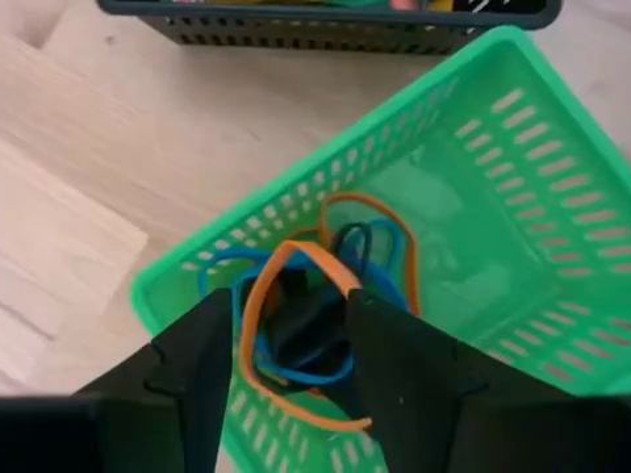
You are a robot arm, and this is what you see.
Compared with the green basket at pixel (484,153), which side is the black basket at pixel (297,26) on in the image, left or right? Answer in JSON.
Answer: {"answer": "left"}
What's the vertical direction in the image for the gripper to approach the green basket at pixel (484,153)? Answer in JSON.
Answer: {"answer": "up"}
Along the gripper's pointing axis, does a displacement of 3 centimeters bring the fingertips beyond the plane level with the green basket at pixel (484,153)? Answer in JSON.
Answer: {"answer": false}
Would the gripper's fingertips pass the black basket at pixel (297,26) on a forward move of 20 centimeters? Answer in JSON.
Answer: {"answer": true}
